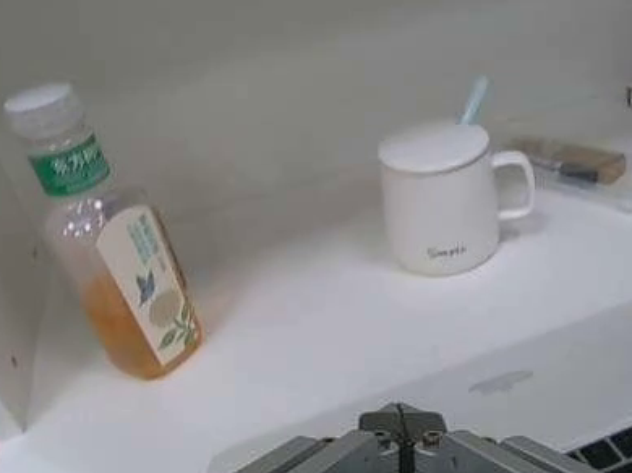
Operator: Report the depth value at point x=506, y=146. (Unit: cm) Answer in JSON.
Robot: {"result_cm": 60.0}
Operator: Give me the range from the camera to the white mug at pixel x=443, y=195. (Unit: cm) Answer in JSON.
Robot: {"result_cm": 43.6}
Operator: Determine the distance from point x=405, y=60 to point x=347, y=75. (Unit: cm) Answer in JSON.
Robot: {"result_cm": 5.7}
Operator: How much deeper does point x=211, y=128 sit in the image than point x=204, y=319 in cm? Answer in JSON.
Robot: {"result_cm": 10.6}
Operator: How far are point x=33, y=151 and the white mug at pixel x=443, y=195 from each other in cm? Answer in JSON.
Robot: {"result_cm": 25.1}
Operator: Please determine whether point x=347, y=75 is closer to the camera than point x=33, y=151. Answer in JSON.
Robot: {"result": false}
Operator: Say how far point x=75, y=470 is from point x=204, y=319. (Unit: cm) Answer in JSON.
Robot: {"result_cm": 13.8}
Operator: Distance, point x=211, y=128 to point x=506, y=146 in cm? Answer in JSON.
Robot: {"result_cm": 27.2}
